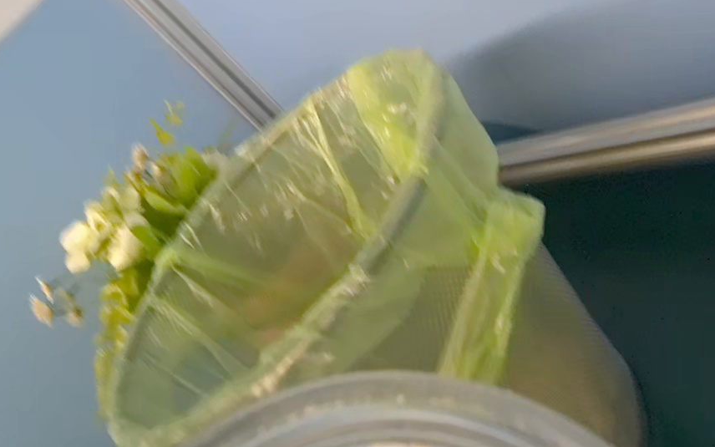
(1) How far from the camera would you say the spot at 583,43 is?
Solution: Looks like 0.469 m.
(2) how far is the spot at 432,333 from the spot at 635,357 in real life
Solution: My estimate is 0.260 m.
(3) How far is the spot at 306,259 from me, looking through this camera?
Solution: That's 0.469 m.
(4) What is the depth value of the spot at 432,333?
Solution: The spot at 432,333 sits about 0.251 m away.
